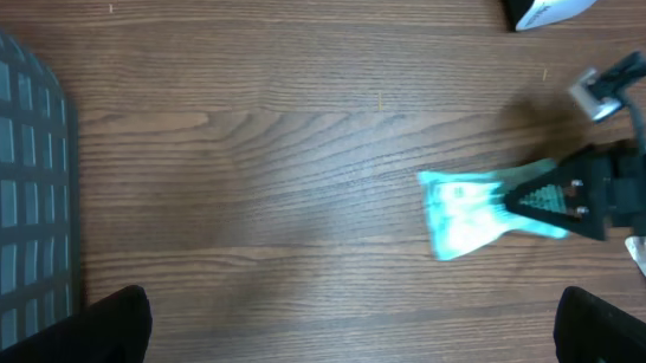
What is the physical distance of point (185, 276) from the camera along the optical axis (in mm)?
347

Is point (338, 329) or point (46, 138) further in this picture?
point (338, 329)

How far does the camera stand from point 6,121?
23.2 centimetres

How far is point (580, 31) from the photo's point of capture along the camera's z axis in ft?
1.304

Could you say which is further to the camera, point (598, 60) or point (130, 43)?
point (598, 60)

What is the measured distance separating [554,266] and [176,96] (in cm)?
40.6

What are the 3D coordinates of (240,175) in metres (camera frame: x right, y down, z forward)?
(-0.074, -0.006, 0.356)

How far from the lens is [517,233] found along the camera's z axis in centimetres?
37.8

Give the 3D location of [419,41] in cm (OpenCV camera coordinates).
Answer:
(9.8, -14.1, 37.9)

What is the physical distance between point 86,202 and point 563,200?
15.85 inches

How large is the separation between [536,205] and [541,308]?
5.09 inches

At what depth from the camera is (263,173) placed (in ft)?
1.175

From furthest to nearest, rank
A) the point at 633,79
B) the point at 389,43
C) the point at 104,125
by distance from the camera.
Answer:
1. the point at 389,43
2. the point at 104,125
3. the point at 633,79

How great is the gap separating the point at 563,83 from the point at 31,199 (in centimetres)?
47.8

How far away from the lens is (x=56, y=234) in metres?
0.282

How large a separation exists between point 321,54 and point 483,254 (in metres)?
0.253

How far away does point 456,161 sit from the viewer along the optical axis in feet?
1.233

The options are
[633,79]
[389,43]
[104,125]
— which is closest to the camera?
[633,79]

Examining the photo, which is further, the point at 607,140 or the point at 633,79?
the point at 607,140

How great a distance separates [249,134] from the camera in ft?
1.177

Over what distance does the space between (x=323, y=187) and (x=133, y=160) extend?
0.170 meters

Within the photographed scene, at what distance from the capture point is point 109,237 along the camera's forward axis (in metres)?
0.344

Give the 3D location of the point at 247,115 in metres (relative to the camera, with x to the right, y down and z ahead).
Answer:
(-0.069, -0.061, 0.360)
